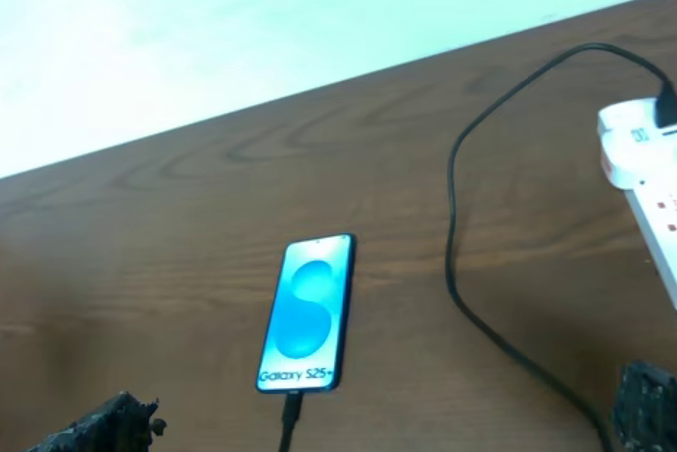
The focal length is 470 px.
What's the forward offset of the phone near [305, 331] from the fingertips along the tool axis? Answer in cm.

~27.5 cm

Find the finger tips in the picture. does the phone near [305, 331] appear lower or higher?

Higher

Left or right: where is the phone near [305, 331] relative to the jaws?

Left

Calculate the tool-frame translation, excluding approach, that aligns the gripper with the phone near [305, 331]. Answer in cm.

Left: 5.1 cm and down: 16.9 cm

